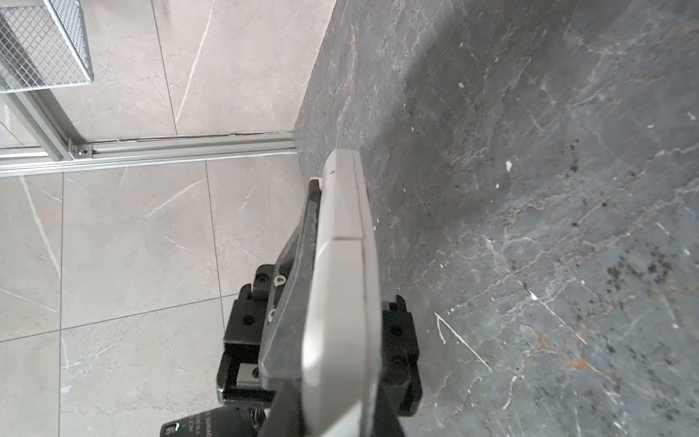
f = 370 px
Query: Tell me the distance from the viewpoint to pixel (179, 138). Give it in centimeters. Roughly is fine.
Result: 72 centimeters.
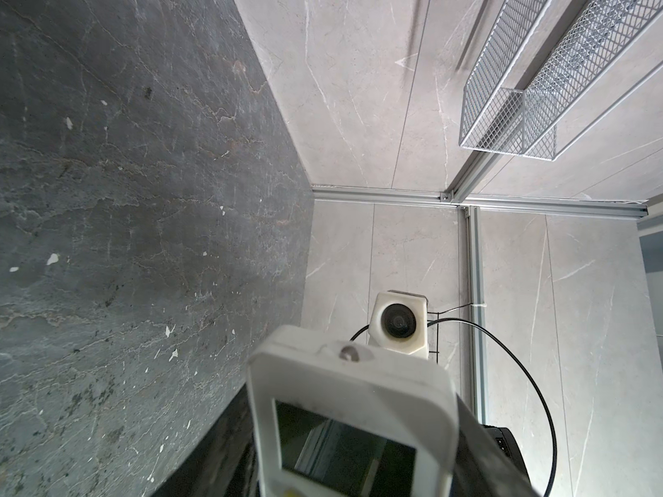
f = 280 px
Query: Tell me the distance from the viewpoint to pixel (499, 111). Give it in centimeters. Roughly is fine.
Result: 38 centimeters.
